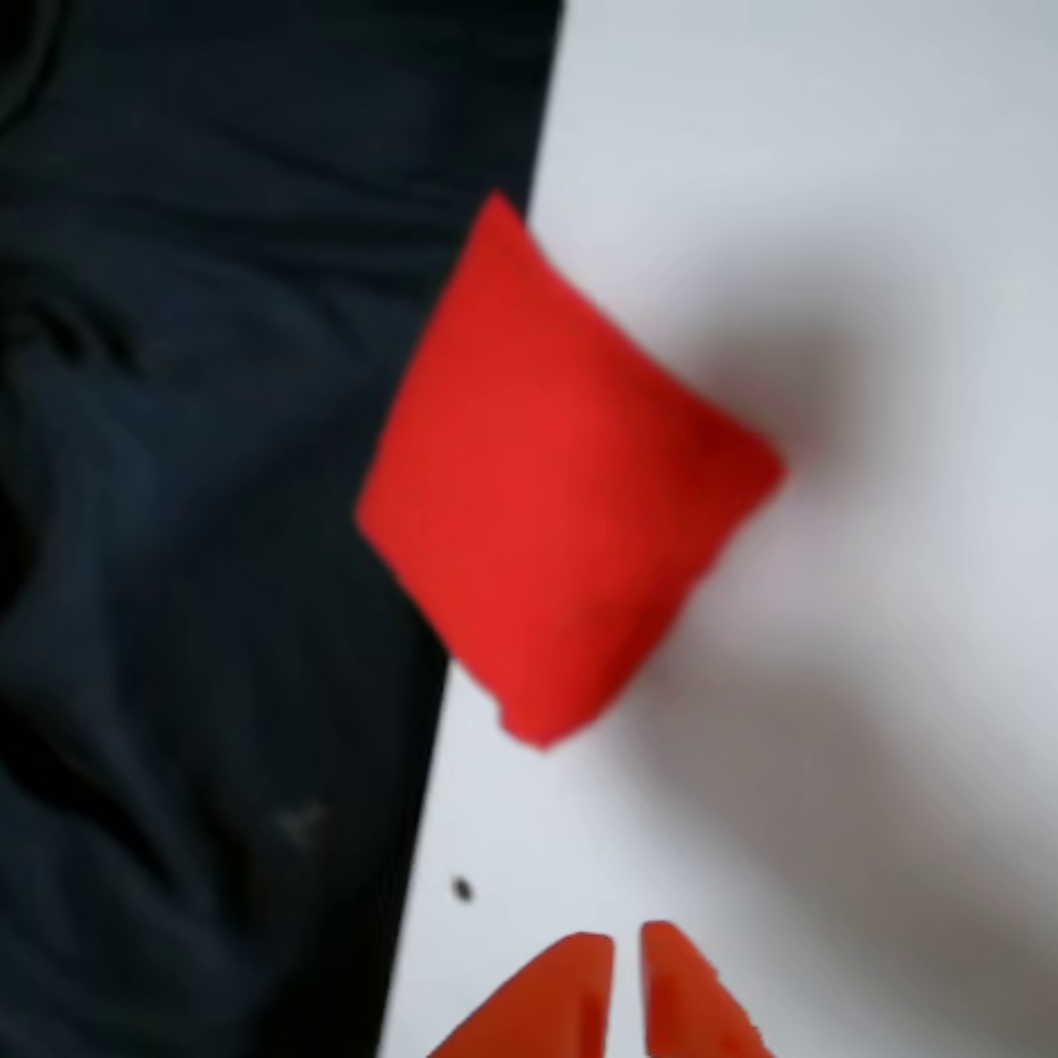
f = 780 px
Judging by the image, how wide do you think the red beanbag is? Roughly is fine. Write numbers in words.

ninety-five millimetres

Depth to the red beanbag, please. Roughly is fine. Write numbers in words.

one hundred eighty-nine millimetres

